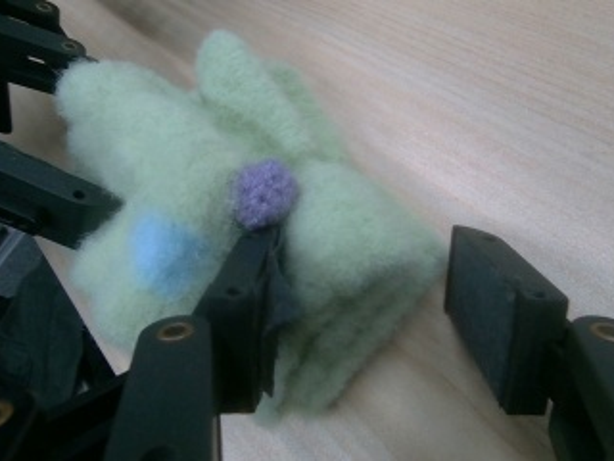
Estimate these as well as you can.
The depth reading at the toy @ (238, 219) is 89 millimeters.
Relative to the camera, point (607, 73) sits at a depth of 107 millimeters.
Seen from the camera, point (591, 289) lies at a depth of 94 millimeters.
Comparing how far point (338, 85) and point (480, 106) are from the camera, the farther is point (338, 85).
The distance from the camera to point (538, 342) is 65 millimeters.
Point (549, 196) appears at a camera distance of 104 millimeters.
